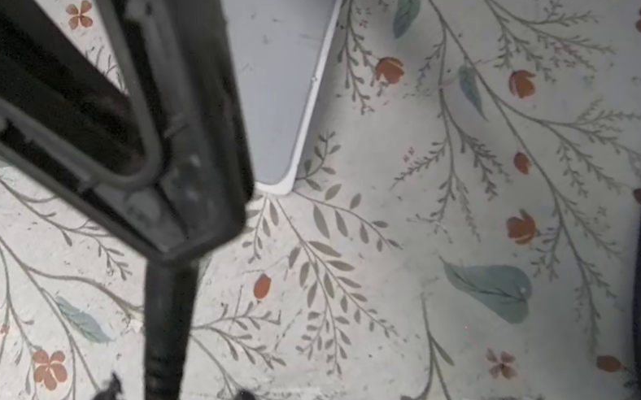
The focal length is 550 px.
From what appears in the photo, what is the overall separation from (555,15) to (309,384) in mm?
178

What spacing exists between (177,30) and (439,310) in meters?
0.201

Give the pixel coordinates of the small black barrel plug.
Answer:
(164, 325)

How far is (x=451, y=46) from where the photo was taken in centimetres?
25.3

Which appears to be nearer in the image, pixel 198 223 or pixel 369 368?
pixel 198 223

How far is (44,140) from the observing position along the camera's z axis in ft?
0.222

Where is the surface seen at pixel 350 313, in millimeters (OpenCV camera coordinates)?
(8, 41, 239)

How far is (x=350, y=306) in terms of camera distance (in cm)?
23.9

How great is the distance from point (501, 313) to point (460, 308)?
1.5 centimetres

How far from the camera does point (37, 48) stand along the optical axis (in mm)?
78

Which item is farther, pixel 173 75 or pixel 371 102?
pixel 371 102

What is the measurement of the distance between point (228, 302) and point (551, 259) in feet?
0.418

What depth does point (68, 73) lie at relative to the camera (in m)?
0.078

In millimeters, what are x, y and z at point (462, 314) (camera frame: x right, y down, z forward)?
(51, 40, 245)

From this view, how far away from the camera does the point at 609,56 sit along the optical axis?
26.1 centimetres

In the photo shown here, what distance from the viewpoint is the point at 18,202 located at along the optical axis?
222 millimetres

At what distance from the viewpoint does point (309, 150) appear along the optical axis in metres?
0.241
